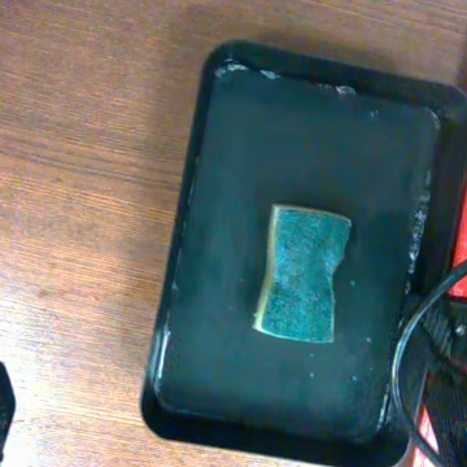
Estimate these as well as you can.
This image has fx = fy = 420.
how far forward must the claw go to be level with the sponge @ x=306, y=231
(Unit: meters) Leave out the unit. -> 0.195
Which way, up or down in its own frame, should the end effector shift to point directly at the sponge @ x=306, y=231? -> down
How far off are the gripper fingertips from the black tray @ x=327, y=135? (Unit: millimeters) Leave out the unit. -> 259
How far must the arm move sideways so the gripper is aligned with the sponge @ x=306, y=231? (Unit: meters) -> 0.059 right
